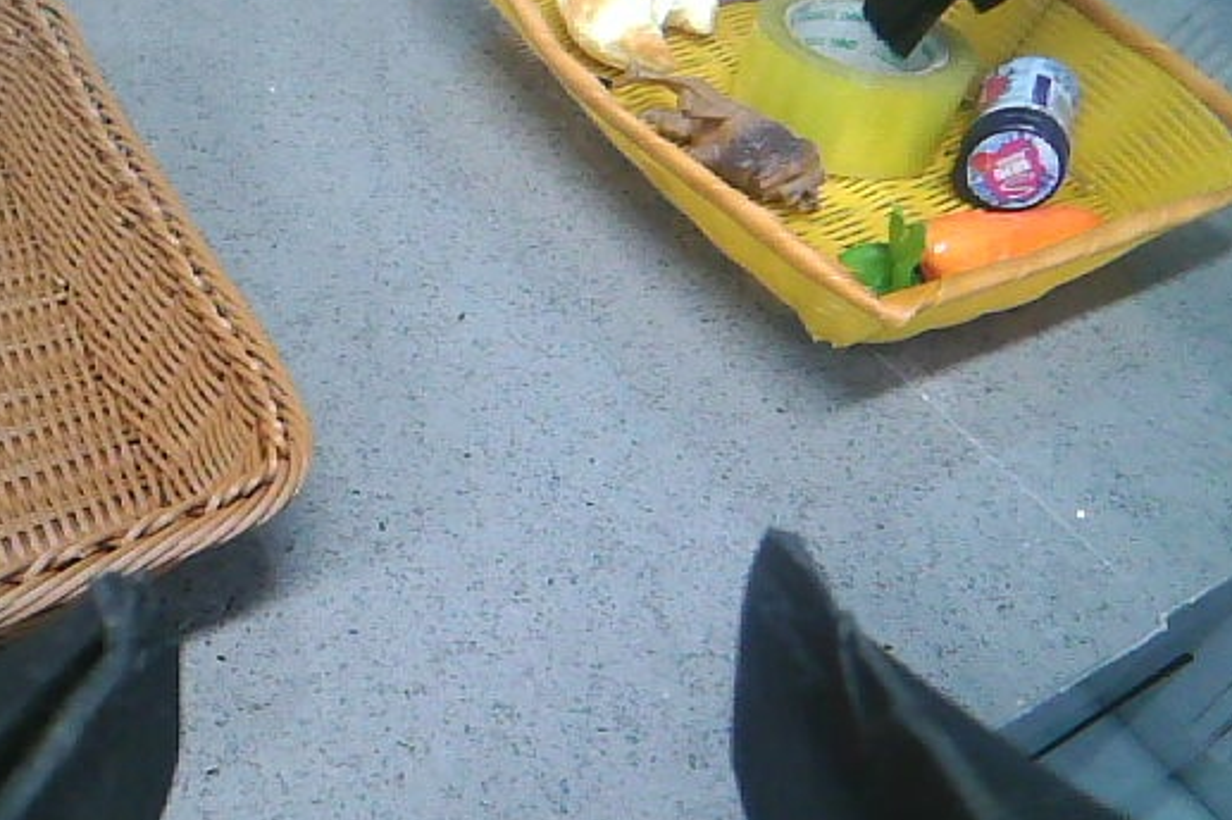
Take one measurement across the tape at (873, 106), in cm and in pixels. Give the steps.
True span ~ 10.3 cm
Edge pixels: (748, 44), (948, 123)
Apparent span = sqrt((948 - 748)**2 + (123 - 44)**2) = 215 px
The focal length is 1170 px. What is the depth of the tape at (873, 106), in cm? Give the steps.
Distance = focal length * true span / apparent span = 1170 * 10.3 / 215 = 56.1 cm
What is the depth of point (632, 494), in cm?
43.0
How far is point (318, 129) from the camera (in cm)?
57.4
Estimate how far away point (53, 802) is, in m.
0.084
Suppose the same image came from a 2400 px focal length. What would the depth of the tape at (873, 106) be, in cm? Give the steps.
Distance = focal length * true span / apparent span = 2400 * 10.3 / 215 = 115.0 cm
